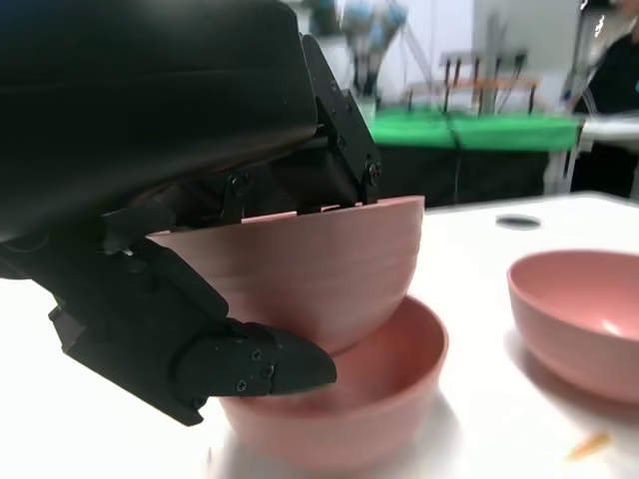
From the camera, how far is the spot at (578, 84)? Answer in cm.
~138 cm
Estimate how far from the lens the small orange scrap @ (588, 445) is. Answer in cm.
~19 cm
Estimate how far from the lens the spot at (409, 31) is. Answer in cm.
~184 cm
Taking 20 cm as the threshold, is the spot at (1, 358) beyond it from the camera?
Yes
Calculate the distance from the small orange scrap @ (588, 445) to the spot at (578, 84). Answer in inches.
~61 in
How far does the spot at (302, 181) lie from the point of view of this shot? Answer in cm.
~12 cm
